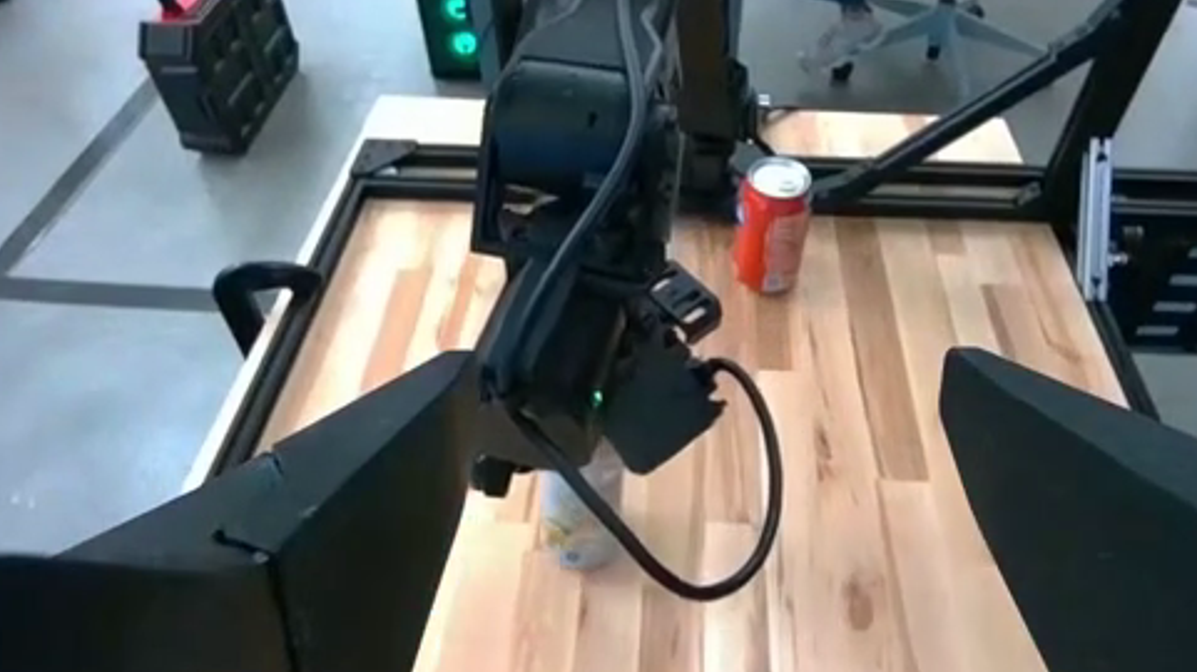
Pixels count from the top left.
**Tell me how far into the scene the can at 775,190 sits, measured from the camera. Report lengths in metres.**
~0.69 metres

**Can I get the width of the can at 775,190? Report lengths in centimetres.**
~6 centimetres

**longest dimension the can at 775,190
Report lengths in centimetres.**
~13 centimetres

